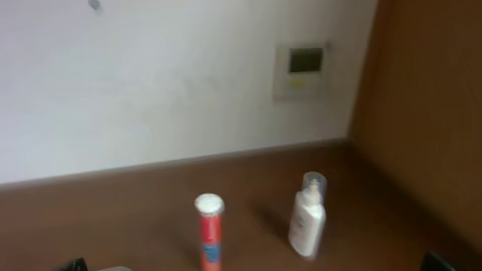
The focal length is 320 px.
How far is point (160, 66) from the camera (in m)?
0.628
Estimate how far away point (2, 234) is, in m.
0.516
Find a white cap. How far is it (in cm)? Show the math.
Location: (210, 204)
Opposite edges: (195, 203), (222, 203)
Size in pixels = 222 - 195 = 27 px
Real size: about 3.5 cm
Depth = focal length * real size / size in pixels = 320 * 3.5 / 27 = 41.5 cm
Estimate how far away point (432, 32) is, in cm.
56.4
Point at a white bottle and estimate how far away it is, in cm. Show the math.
Location: (307, 215)
Opposite edges: (292, 215), (324, 222)
Size in pixels = sqrt((324 - 292)^2 + (222 - 215)^2) = 33 px
Real size: about 5.0 cm
Depth = focal length * real size / size in pixels = 320 * 5.0 / 33 = 48.5 cm
